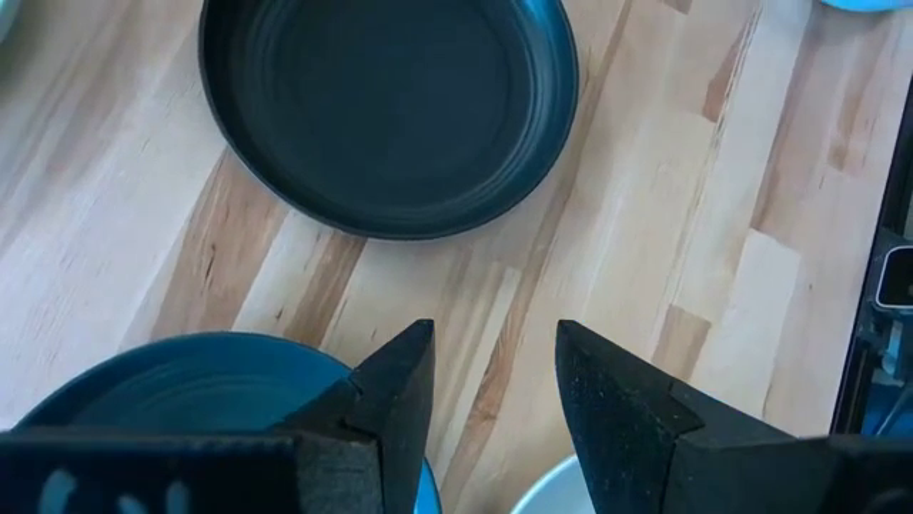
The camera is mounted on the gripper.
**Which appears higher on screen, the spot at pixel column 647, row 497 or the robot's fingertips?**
the robot's fingertips

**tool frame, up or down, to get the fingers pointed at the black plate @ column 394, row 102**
up

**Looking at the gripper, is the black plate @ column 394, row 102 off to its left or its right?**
left

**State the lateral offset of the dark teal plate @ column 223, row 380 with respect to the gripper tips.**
123 millimeters left

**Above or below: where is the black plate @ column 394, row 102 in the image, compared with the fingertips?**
above

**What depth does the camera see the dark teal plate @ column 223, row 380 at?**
218 millimeters

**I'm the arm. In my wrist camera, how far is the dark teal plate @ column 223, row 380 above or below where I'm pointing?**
72 millimeters down

